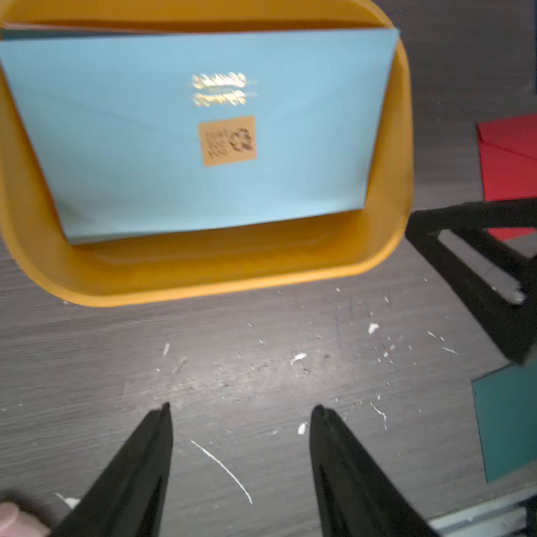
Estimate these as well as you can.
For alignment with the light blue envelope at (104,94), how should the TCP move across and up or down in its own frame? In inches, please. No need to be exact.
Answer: left 3 inches, then up 4 inches
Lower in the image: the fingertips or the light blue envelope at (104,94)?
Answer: the fingertips
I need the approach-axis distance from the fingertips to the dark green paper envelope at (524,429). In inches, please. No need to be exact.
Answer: 6 inches
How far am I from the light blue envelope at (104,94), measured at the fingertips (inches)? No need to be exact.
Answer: 6 inches
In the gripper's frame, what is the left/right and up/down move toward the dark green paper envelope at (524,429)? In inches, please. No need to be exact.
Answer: right 12 inches, then down 8 inches
